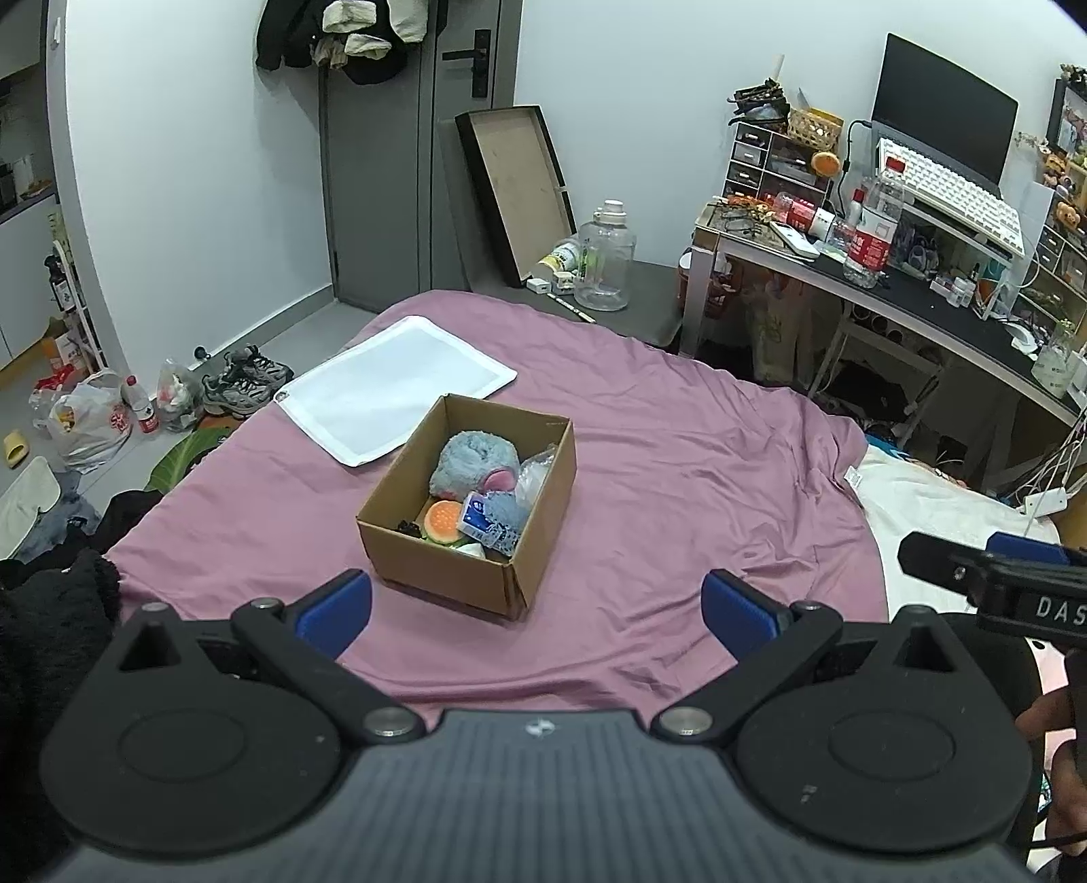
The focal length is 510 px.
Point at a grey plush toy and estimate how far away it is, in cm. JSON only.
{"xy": [477, 461], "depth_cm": 53.0}
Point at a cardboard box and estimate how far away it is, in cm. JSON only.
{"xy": [503, 587], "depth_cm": 41.5}
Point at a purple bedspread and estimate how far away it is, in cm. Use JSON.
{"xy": [704, 470], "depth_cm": 63.3}
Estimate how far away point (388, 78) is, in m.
1.170
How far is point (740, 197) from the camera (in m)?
0.882
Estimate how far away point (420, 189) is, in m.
1.416
